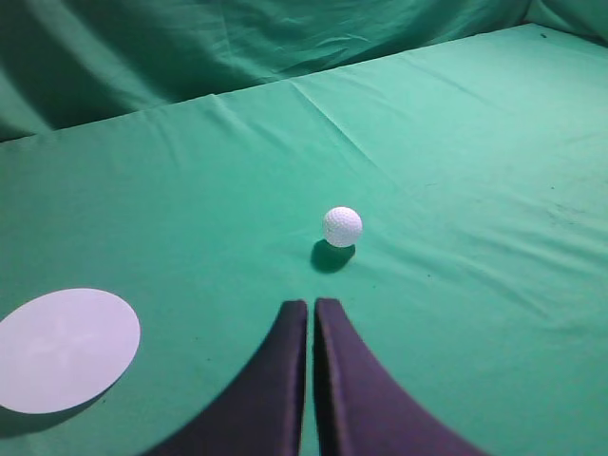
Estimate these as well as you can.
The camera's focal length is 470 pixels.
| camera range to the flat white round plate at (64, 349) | 37.8 centimetres |
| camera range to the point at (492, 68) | 77.2 centimetres |
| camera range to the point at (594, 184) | 52.1 centimetres |
